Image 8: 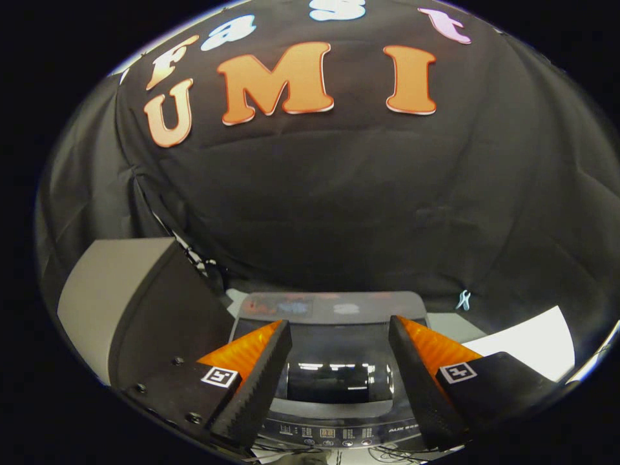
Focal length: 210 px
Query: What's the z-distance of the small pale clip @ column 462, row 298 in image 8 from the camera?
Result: 82.0 cm.
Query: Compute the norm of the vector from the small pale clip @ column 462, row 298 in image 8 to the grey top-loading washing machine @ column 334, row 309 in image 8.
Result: 90.1 cm.
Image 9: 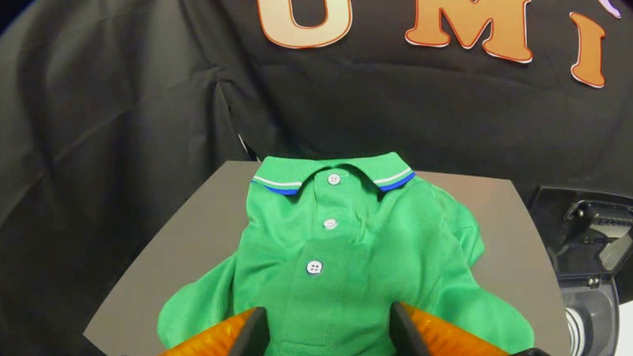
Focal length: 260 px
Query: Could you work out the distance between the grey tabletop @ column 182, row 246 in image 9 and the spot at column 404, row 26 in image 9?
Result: 76.9 cm.
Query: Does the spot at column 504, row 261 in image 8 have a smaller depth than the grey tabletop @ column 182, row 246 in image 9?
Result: No.
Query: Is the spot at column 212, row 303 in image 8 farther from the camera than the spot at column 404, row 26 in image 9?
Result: No.
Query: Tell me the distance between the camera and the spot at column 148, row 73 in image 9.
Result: 54.5 cm.
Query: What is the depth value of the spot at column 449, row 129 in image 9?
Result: 72.8 cm.
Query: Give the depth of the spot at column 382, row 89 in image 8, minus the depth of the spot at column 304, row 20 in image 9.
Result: -17.2 cm.
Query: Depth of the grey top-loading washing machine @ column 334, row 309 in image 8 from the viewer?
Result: 37.5 cm.
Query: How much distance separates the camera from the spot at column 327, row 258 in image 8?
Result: 91.4 cm.
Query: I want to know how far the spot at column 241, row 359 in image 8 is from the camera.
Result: 9.1 cm.
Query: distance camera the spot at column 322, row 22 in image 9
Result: 63.2 cm.
